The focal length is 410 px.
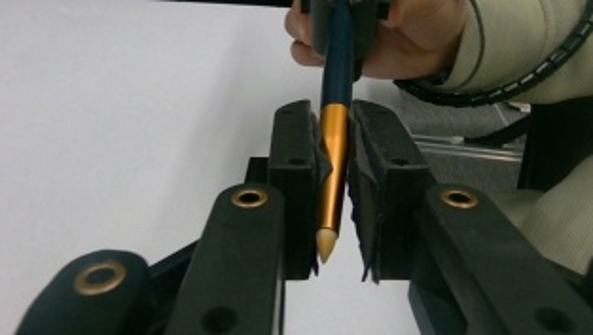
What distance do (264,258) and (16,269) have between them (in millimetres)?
209

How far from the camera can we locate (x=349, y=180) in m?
0.101

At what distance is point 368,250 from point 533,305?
3.9 cm

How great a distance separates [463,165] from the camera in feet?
4.748

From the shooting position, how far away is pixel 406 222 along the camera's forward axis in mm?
82

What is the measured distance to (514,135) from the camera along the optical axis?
153.3 centimetres

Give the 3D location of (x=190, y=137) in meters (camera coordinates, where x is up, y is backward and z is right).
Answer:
(0.023, -0.303, -0.078)

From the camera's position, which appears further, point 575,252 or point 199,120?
point 199,120

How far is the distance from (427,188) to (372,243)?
0.052 feet

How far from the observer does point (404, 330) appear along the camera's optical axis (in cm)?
19.8

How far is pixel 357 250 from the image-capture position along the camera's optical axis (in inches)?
9.16

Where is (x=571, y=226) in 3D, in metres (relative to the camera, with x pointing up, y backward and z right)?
(-0.036, -0.252, 0.171)

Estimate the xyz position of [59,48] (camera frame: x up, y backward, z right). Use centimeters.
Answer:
(11.8, -40.1, -23.4)

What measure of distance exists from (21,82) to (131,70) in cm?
8.9

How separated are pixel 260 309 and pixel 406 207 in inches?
1.57

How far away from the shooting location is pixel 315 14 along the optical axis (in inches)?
6.13

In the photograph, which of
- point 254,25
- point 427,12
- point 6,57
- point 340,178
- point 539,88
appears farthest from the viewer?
point 254,25

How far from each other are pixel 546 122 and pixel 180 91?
0.345 meters

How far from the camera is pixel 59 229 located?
232 millimetres

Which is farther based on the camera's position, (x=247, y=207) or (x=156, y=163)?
(x=156, y=163)

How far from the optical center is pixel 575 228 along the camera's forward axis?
0.820ft

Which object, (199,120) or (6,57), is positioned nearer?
(199,120)

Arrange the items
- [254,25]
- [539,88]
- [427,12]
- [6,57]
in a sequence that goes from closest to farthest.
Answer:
1. [427,12]
2. [539,88]
3. [6,57]
4. [254,25]
